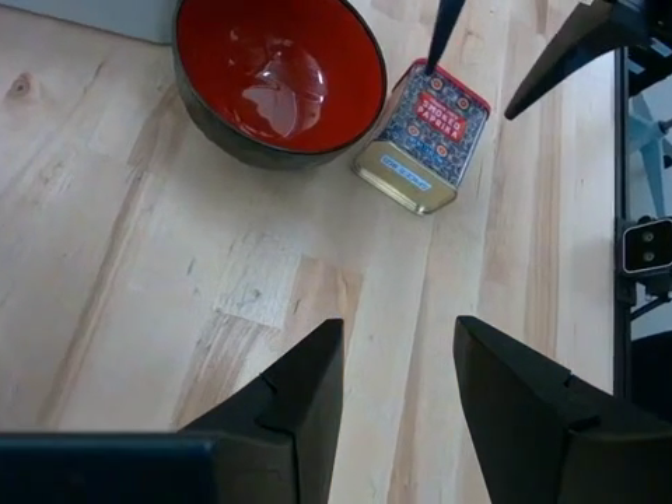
Input: Quick one: is the tin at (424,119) leftward of the tool tip?
Output: No
Input: Work out how the tool tip must move in its own frame to touch the bowl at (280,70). Use cm. A rough figure will do.
Output: 6 centimeters left, 7 centimeters up, 20 centimeters forward
Input: would 9 centimeters of forward travel leave the gripper short of the tin
Output: Yes
Input: Identify whether the end effector should move up or down in the wrist image to point at the tin.
Output: Up
